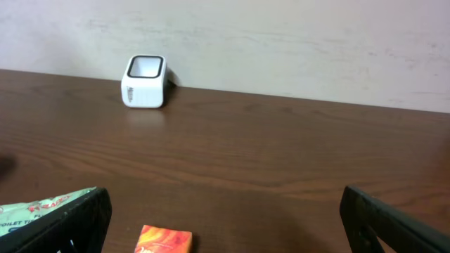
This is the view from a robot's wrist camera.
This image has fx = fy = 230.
In this photo, of the small orange packet and the white barcode scanner, the one closer to the camera is the small orange packet.
The white barcode scanner is approximately 0.088 m in width.
Between the small orange packet at (159, 239) and the white barcode scanner at (144, 76), the distance is 0.362 m.
